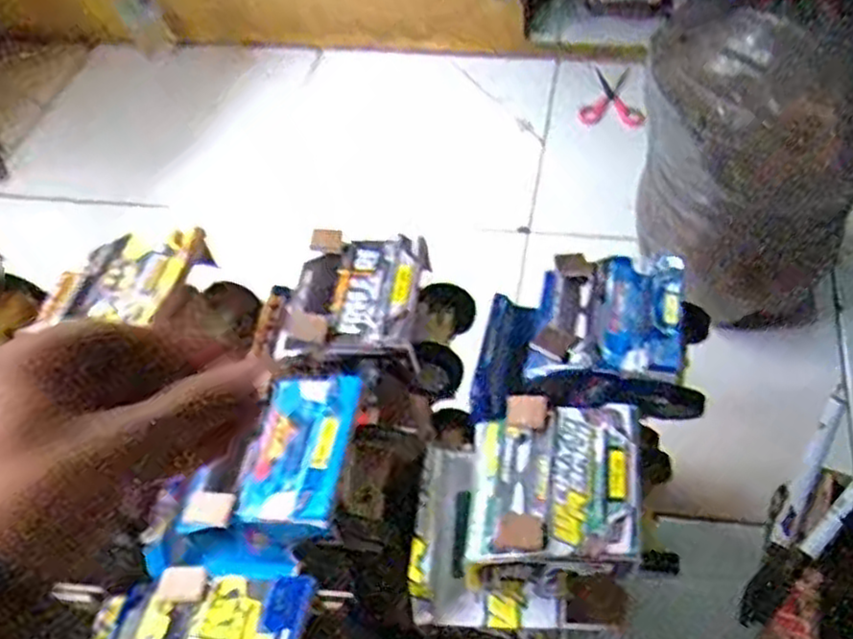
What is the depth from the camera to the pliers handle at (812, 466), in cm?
63.0
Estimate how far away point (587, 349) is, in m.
0.517
